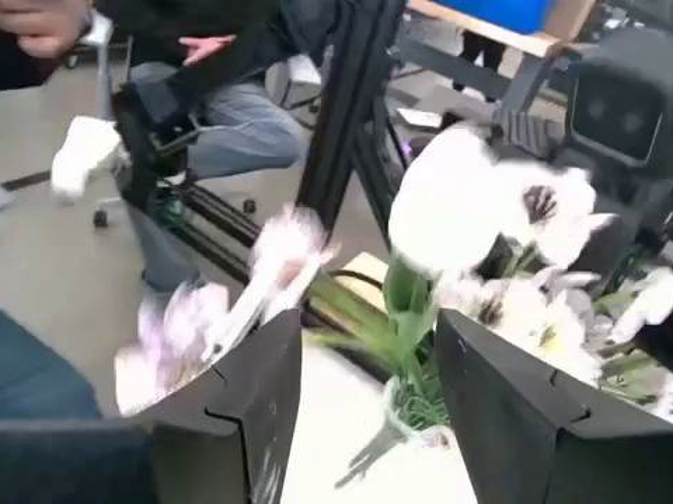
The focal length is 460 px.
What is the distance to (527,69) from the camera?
1.798 meters

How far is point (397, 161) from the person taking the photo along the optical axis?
38.5 centimetres

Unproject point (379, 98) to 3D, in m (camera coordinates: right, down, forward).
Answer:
(0.032, -0.117, 0.347)

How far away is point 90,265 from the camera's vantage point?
5.170 ft

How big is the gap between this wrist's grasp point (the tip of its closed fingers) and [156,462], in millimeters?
75

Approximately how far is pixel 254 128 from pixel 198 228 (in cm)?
68.8

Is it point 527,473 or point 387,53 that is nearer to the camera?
point 527,473

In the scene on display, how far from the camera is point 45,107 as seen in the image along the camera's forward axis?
2.362 m

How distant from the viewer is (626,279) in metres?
0.195

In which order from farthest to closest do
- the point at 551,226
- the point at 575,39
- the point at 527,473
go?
the point at 575,39 > the point at 551,226 > the point at 527,473

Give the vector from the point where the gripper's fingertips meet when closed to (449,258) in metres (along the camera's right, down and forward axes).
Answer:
(0.034, -0.017, 0.061)

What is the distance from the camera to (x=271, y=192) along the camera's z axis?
1.856 metres

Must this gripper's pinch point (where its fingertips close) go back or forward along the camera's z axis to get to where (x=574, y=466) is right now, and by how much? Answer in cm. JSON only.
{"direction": "back", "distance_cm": 5.1}

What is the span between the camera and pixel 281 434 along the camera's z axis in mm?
89

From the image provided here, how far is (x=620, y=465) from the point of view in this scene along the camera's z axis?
5.0 cm

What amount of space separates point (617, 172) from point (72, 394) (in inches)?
31.67

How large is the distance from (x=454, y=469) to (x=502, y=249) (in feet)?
0.997

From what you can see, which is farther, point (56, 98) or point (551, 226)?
point (56, 98)

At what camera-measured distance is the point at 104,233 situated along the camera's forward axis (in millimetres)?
1719

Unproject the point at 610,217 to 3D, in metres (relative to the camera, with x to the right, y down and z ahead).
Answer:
(0.109, -0.014, 0.182)

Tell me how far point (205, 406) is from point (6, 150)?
245.9cm

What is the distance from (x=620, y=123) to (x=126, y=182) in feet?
1.805

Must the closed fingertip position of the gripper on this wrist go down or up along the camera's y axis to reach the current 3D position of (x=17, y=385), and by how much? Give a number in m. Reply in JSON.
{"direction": "down", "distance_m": 0.186}

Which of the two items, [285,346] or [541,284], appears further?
[541,284]

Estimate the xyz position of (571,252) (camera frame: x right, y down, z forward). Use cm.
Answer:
(9.2, 0.0, 17.9)

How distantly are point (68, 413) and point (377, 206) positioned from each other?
62.3 cm

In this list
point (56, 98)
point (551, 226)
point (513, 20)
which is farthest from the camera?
point (56, 98)
